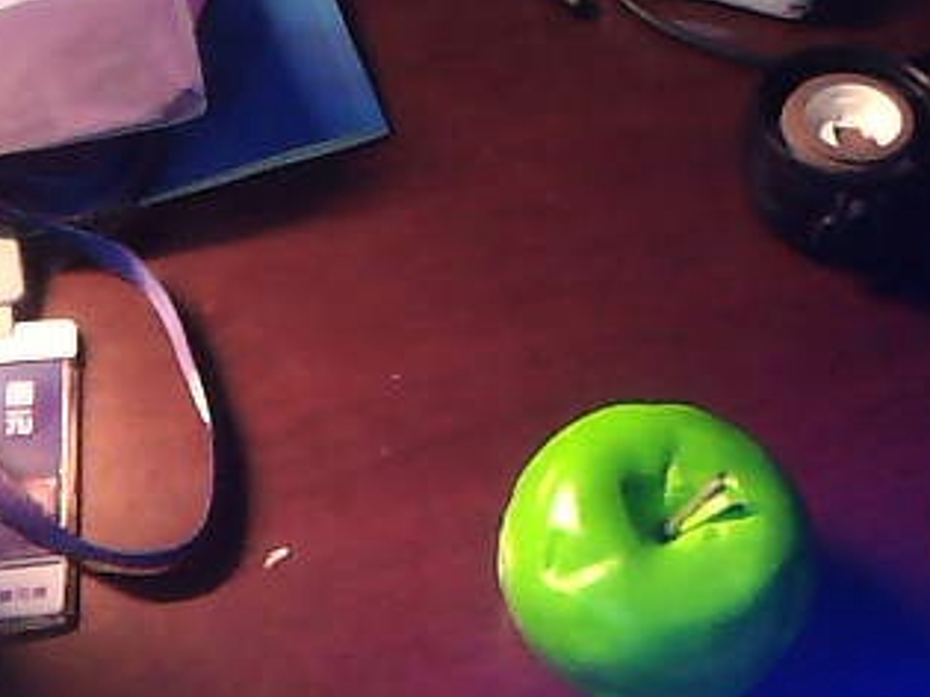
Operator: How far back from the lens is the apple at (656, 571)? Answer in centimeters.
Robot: Approximately 32.8 cm
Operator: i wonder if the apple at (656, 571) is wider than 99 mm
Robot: No
